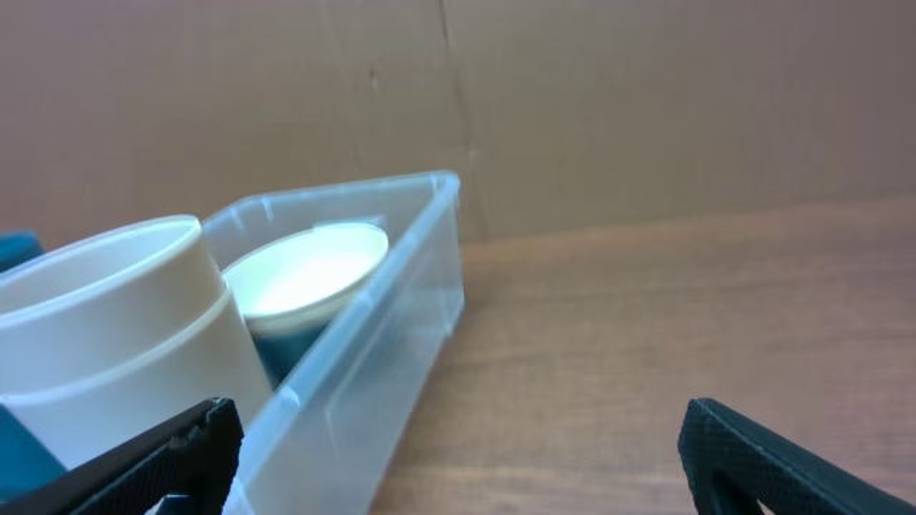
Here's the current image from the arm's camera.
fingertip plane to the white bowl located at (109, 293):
4.2 in
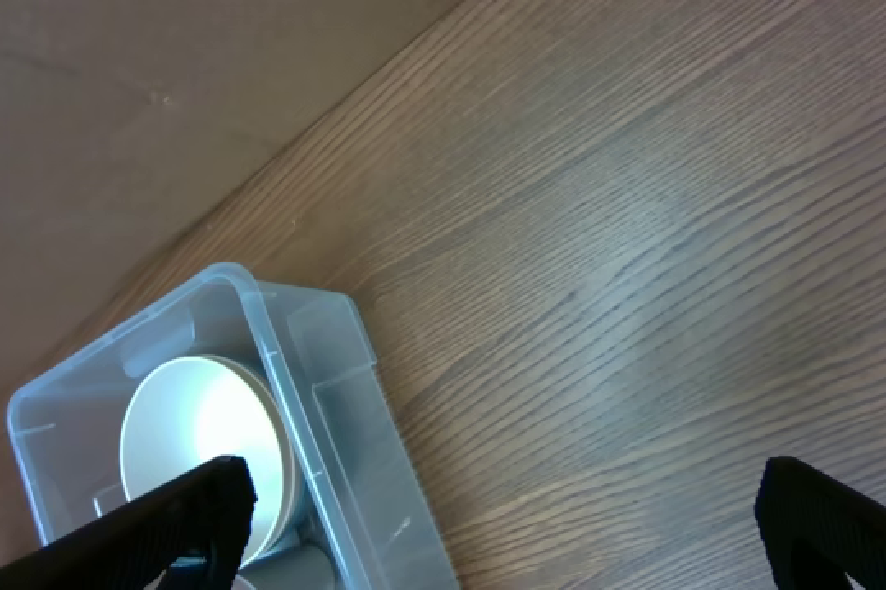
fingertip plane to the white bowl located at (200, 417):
11.3 in
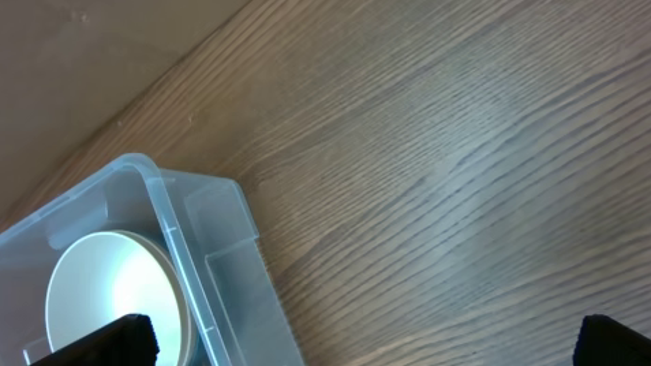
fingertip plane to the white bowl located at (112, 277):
11.3 in
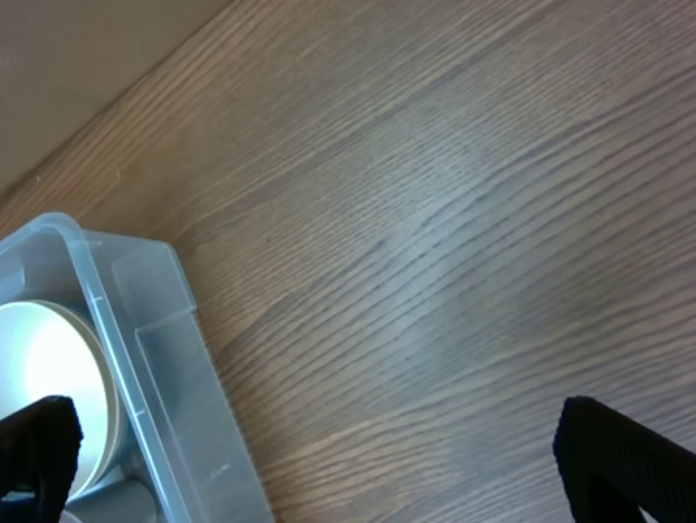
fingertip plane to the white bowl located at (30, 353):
11.2 in
